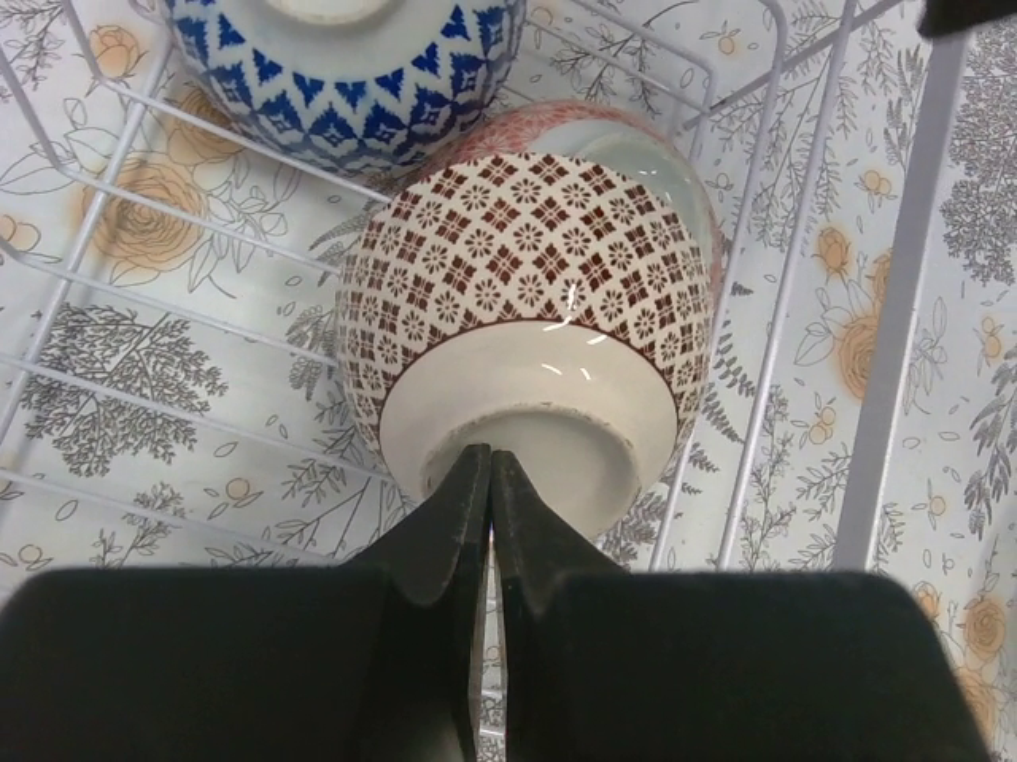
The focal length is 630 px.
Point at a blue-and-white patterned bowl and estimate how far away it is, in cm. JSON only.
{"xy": [350, 80], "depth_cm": 16.7}
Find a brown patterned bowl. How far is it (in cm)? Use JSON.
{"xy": [526, 269], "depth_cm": 13.8}
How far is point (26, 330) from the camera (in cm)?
20.1
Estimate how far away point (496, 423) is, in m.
0.14
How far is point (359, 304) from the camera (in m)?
0.16
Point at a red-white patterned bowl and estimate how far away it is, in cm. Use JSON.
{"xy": [549, 126], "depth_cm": 18.4}
